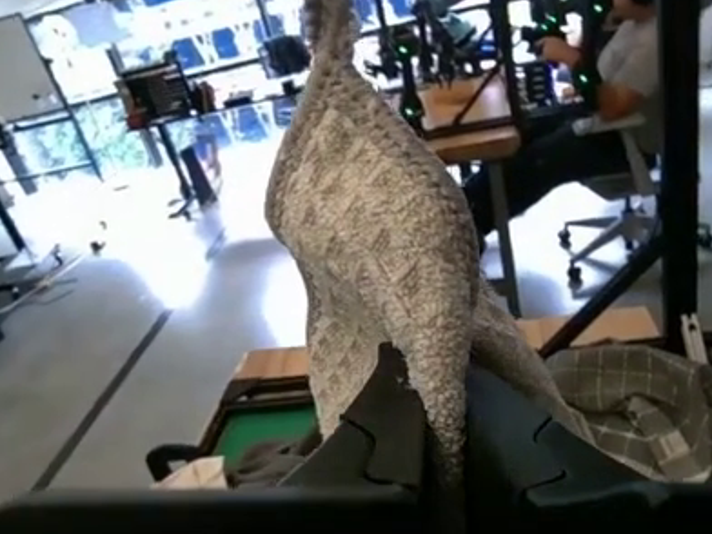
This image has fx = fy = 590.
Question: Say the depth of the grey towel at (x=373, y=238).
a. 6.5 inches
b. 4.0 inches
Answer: b

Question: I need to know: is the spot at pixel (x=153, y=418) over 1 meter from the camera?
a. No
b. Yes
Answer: b

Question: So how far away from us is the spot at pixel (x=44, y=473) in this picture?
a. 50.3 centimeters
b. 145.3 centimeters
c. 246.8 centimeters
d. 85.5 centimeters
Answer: c

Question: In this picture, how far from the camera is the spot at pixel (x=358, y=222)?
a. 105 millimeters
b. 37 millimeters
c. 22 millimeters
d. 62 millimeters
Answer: a

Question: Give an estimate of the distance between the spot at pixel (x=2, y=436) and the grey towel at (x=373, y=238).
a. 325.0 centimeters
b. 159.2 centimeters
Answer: a

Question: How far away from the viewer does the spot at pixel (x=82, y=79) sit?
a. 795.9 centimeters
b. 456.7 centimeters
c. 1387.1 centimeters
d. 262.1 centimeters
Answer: b

